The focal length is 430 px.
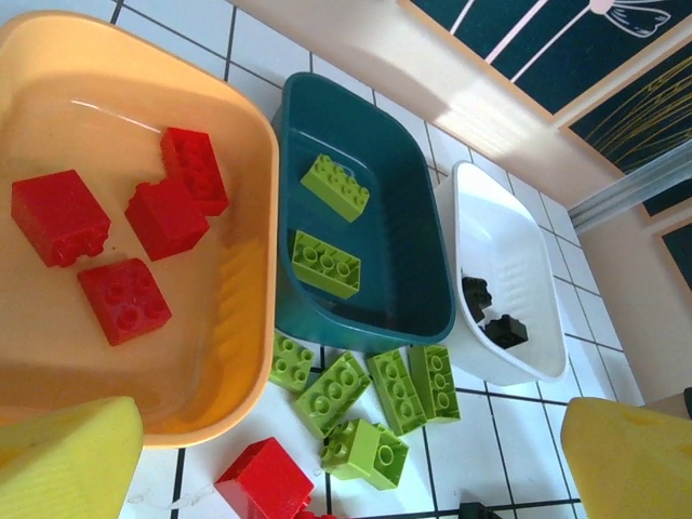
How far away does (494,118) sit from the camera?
2.138ft

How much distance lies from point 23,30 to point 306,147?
24.0 cm

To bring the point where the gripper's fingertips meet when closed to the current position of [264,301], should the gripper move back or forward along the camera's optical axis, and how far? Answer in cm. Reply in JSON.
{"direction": "forward", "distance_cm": 15.1}

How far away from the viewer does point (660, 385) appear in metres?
0.69

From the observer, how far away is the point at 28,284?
23.0 centimetres

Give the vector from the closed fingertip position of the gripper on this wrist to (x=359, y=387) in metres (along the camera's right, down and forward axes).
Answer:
(0.010, 0.061, 0.232)

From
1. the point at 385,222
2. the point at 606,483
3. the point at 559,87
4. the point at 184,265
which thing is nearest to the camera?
the point at 606,483

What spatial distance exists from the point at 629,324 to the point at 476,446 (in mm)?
537

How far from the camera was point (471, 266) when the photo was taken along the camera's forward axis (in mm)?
520

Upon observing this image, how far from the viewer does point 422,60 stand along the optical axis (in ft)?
1.83

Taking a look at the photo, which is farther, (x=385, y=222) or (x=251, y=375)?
(x=385, y=222)

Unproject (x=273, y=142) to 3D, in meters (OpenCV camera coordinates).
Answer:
(-0.051, -0.086, 0.306)

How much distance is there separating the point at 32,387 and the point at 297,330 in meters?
0.15

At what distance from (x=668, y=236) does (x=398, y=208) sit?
60.3 cm

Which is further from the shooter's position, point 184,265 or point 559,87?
point 559,87

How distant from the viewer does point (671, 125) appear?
694 mm

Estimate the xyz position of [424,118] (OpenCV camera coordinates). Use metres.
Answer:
(0.121, -0.216, 0.641)

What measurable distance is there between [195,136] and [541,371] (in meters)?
0.38

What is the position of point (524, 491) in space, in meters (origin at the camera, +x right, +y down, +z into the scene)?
(0.170, 0.216, 0.398)

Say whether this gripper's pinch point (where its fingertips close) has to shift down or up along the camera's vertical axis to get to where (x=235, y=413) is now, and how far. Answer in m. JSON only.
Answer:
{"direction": "down", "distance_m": 0.038}

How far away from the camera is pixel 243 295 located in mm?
268

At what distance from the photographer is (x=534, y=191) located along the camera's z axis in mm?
779

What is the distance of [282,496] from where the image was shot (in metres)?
0.23

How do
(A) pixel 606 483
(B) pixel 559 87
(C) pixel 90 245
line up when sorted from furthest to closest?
1. (B) pixel 559 87
2. (C) pixel 90 245
3. (A) pixel 606 483

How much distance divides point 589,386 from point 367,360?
15.40 inches

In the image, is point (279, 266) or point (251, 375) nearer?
point (251, 375)

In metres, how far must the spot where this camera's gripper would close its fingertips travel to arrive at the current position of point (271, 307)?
0.15
